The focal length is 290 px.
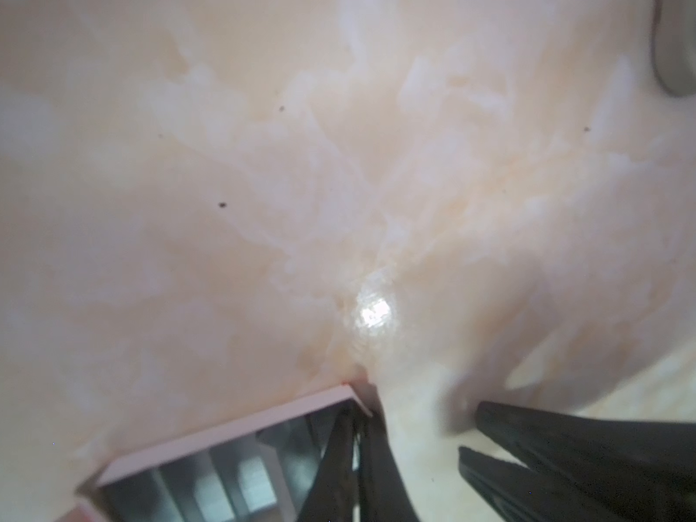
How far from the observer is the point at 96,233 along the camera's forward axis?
68mm

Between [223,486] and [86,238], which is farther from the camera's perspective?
[223,486]

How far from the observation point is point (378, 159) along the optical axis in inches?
3.06

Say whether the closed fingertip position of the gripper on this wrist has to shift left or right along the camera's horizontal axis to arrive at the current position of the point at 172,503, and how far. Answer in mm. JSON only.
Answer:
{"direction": "left", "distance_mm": 53}

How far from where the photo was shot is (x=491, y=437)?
107 mm

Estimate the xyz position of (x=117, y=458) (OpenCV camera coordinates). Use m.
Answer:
(-0.064, 0.052, 0.083)

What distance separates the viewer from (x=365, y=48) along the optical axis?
70 mm

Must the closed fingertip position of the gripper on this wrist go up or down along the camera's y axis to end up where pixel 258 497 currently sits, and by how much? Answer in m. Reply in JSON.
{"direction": "down", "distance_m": 0.019}

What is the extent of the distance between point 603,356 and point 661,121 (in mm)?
84

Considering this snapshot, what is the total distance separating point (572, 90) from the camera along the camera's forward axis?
85 mm

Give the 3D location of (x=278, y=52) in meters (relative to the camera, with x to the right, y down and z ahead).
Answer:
(-0.016, -0.044, 0.067)

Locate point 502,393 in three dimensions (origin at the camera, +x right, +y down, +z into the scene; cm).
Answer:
(6.0, 4.8, 11.1)

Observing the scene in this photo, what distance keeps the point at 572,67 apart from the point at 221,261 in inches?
4.38

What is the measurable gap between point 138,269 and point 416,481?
11.7 centimetres

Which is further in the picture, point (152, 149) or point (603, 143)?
point (603, 143)

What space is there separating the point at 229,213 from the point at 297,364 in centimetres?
4.5

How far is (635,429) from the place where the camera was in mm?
78

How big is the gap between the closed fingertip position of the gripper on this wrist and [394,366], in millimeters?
23

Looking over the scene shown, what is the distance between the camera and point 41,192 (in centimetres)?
6.4

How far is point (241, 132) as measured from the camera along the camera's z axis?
0.069 metres

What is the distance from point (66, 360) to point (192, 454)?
0.040 m

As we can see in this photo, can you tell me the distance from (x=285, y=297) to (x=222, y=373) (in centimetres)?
2.7

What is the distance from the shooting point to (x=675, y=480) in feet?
0.227

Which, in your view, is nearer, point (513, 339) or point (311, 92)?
point (311, 92)

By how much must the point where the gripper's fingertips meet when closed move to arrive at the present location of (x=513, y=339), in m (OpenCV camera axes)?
(0.059, -0.024, 0.011)
